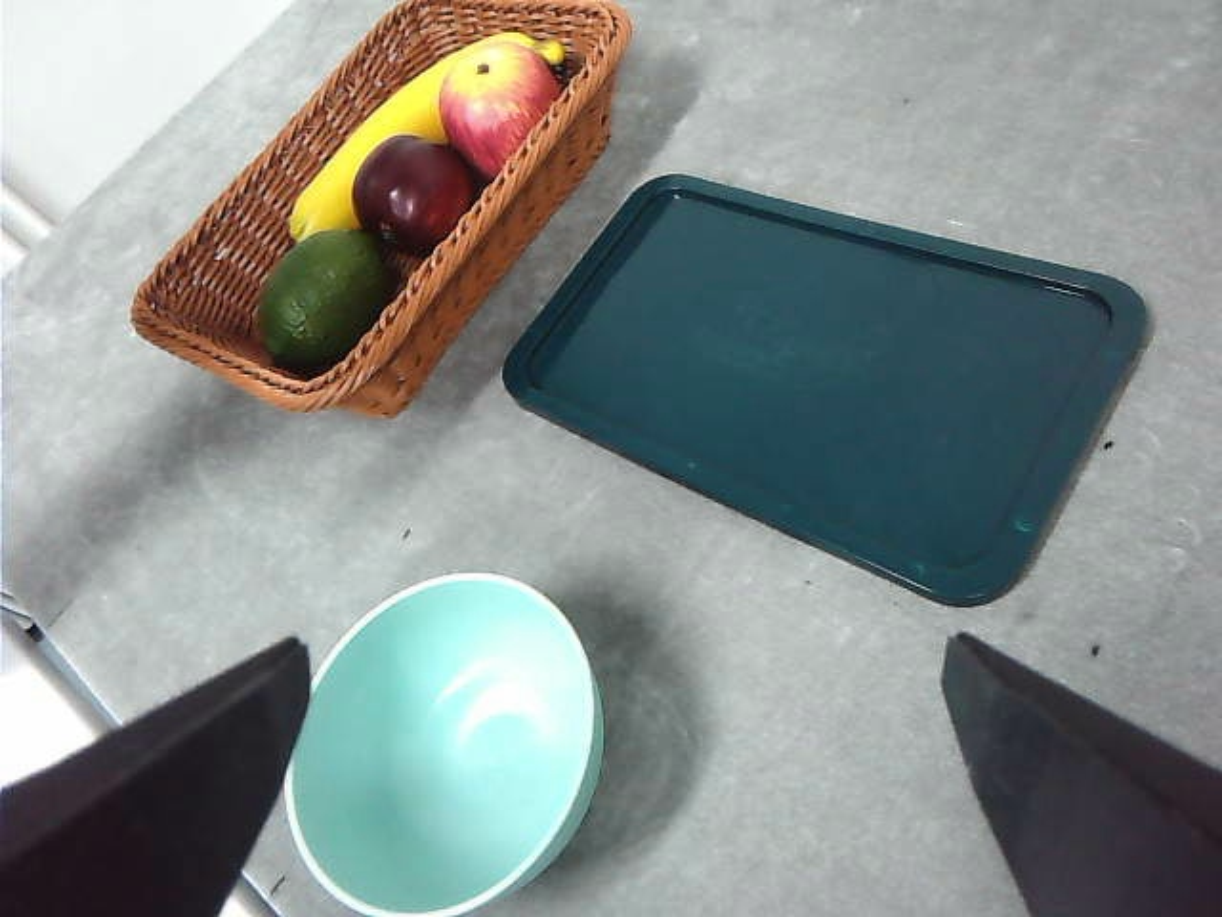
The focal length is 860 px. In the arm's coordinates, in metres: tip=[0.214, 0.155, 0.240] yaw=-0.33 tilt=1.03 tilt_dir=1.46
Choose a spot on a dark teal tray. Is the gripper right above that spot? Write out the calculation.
Dark teal tray: pixel (892, 392)
Going straight down, the gripper lands at: (849, 901)
Error right in the picture ≈ 0.049 m
Error up in the picture ≈ 0.196 m
Picture right, in the arm's axes = (cos(yaw), sin(yaw)) = (cos(-0.33), sin(-0.33)) = (0.946, -0.324)
Picture up, in the arm's axes = (-sin(yaw), cos(yaw)) = (0.324, 0.946)
Move = error right × picture right + error up × picture up = 0.049 × (0.946, -0.324) + 0.196 × (0.324, 0.946) = (0.110, 0.170) m
Target = tip + move = (0.214, 0.155) + (0.110, 0.170) = (0.324, 0.325) m
Distance to move = √(0.110² + 0.170²) = 0.202 m
Lined up (within 0.02 m)? 0.202 ≥ 0.02, so no
